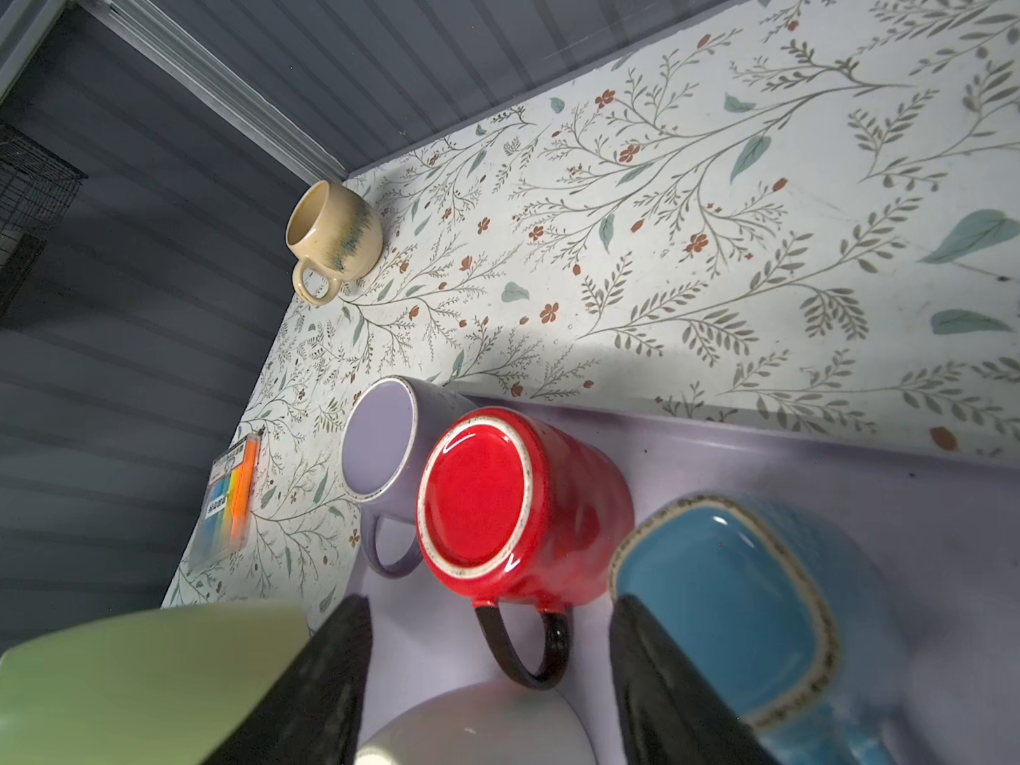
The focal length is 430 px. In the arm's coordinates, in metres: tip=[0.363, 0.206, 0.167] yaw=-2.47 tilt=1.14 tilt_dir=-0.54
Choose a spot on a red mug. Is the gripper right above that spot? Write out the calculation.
Red mug: at (523, 508)
Where the gripper would land: (687, 633)
Error right in the image ≈ -0.031 m
Error up in the image ≈ 0.041 m
Image right, in the arm's axes = (cos(yaw), sin(yaw)) = (cos(-2.47), sin(-2.47)) = (-0.783, -0.622)
Image up, in the arm's axes = (-sin(yaw), cos(yaw)) = (0.622, -0.783)
Move = error right × image right + error up × image up = -0.031 × (-0.783, -0.622) + 0.041 × (0.622, -0.783) = (0.050, -0.013) m
Goal = tip + move = (0.363, 0.206) + (0.050, -0.013) = (0.413, 0.193) m
Length of the move = √(0.050² + (-0.013)²) = 0.052 m
Lined up (within 0.02 m)? 0.052 ≥ 0.02, so no
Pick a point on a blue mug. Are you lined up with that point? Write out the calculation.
Blue mug: at (765, 593)
Where the gripper would land: (687, 633)
Error right in the image ≈ 0.049 m
Error up in the image ≈ 0.006 m
Image right, in the arm's axes = (cos(yaw), sin(yaw)) = (cos(-2.47), sin(-2.47)) = (-0.783, -0.622)
Image up, in the arm's axes = (-sin(yaw), cos(yaw)) = (0.622, -0.783)
Move = error right × image right + error up × image up = 0.049 × (-0.783, -0.622) + 0.006 × (0.622, -0.783) = (-0.035, -0.035) m
Goal = tip + move = (0.363, 0.206) + (-0.035, -0.035) = (0.328, 0.171) m
Length of the move = √((-0.035)² + (-0.035)²) = 0.049 m
Lined up (within 0.02 m)? 0.049 ≥ 0.02, so no
